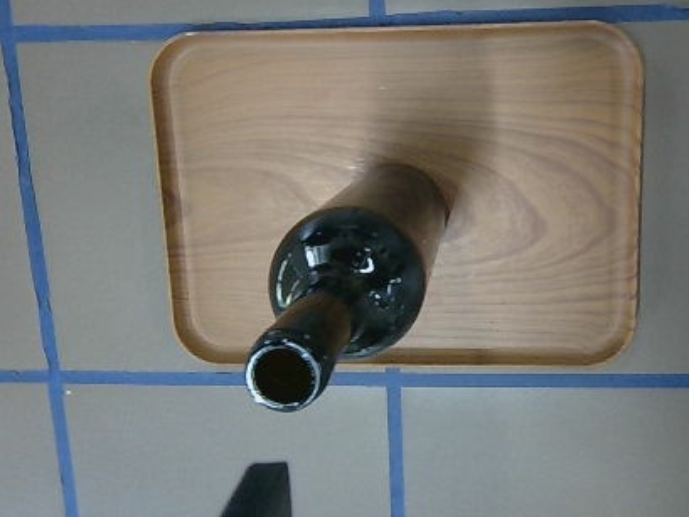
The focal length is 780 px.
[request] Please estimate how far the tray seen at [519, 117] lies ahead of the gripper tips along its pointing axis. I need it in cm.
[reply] 34.4
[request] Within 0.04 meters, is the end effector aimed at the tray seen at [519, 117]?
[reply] No
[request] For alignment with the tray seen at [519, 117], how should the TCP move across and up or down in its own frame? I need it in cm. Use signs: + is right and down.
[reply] [2.1, -7.2]
